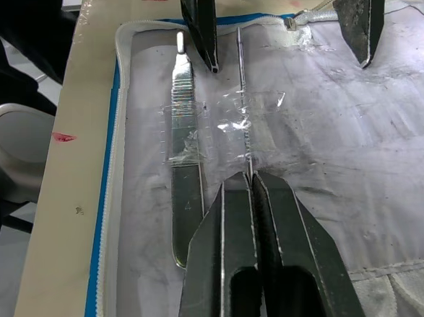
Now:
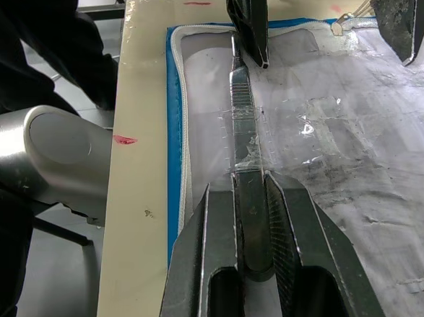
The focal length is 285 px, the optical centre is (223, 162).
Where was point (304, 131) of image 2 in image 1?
[242, 126]
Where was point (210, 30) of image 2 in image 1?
[161, 27]
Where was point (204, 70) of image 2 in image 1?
[152, 66]
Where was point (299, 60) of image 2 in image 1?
[247, 56]
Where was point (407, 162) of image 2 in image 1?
[343, 157]
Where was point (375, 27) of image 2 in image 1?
[332, 20]
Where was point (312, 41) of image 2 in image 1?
[265, 36]
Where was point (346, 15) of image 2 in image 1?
[301, 10]
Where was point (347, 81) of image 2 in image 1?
[294, 75]
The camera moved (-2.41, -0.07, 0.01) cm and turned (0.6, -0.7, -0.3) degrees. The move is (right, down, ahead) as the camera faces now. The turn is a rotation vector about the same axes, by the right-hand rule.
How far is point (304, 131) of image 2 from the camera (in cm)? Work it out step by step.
In image 1: (242, 126)
Lens distortion: small
Without the rotation = (242, 126) rotated by (-0.6, 0.7, 0.3) degrees = (246, 129)
Shift in x = 246 - 304 = -58 px
Pixels from centre = 246 - 223 = 23 px
Depth = (focal length * move right - pixels from centre * move ahead) / shift = (285 * (-2.41) - 23 * 0.01) / (-58) = (-686.85 - 0.23) / (-58) = -687.08 / (-58) = 11.8 cm
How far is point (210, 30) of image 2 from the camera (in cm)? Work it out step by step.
In image 1: (161, 27)
Lens distortion: small
Without the rotation = (161, 27) rotated by (-0.6, 0.7, 0.3) degrees = (166, 31)
Shift in x = 166 - 210 = -44 px
Pixels from centre = 166 - 223 = -57 px
Depth = (focal length * move right - pixels from centre * move ahead) / shift = (285 * (-2.41) - (-57) * 0.01) / (-44) = (-686.85 - (-0.57)) / (-44) = -686.28 / (-44) = 15.6 cm
